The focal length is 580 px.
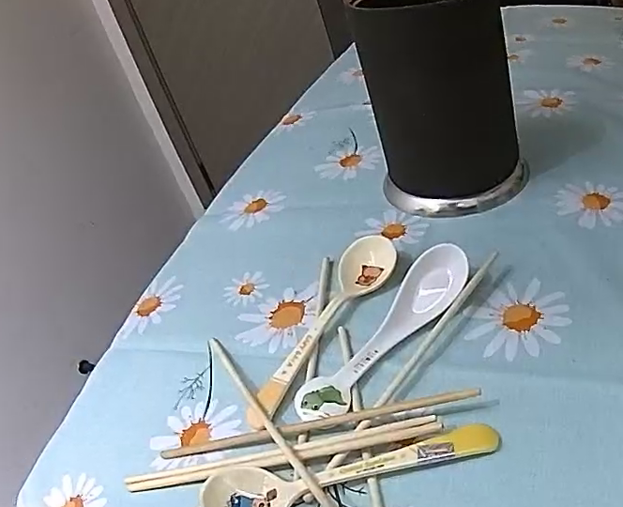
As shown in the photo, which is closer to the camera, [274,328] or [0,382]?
[274,328]

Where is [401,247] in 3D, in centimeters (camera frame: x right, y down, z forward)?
(6.4, -0.5, 41.4)

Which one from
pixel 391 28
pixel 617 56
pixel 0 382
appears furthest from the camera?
pixel 0 382

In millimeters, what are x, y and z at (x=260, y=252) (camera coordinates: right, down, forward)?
(-41, -2, 466)

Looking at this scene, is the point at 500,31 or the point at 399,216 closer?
the point at 500,31

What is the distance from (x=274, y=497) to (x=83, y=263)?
1.57m

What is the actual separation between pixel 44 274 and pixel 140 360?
4.315 ft

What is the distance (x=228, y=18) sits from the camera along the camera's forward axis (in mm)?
1590

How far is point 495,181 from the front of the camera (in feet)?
1.38

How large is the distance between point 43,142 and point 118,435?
1421mm

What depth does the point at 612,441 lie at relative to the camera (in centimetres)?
24.3

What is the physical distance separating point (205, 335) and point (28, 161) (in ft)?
4.43

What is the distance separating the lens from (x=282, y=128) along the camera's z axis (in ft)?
2.14

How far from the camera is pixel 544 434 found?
26.0cm

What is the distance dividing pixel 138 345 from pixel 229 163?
1583mm

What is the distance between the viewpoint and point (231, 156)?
192.9 cm

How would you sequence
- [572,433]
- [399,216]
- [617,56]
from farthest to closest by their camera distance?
[617,56]
[399,216]
[572,433]

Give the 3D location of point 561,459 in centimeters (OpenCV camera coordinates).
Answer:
(12.0, 9.7, 24.5)

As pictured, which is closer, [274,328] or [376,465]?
[376,465]

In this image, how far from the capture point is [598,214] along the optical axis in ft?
1.24

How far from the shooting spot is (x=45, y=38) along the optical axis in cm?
150.0

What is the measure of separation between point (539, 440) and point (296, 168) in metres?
0.37

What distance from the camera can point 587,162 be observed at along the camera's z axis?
0.43m
